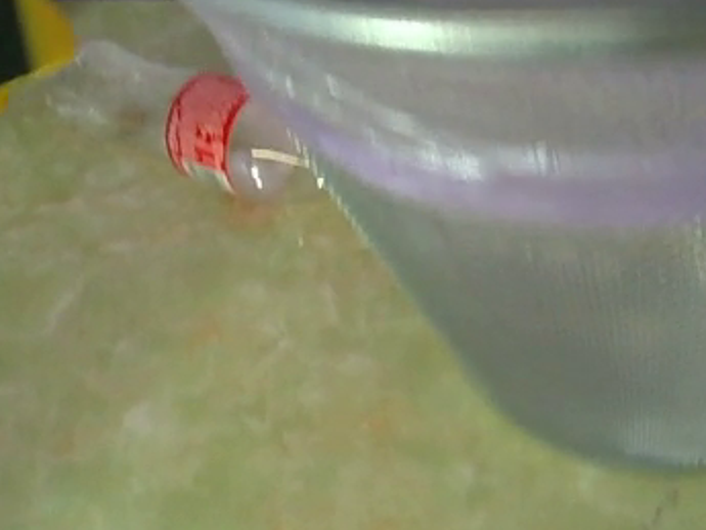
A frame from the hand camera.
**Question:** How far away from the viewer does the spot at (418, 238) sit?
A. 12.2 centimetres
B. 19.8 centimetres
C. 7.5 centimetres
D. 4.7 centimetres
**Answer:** B

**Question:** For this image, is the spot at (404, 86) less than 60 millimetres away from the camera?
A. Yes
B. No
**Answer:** B

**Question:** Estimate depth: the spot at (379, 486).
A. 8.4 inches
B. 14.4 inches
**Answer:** B

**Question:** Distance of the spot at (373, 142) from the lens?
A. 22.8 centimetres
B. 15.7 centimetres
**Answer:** B

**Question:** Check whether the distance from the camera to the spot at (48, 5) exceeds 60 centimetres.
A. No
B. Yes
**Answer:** A

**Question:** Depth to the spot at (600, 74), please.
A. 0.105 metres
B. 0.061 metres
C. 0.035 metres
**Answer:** A

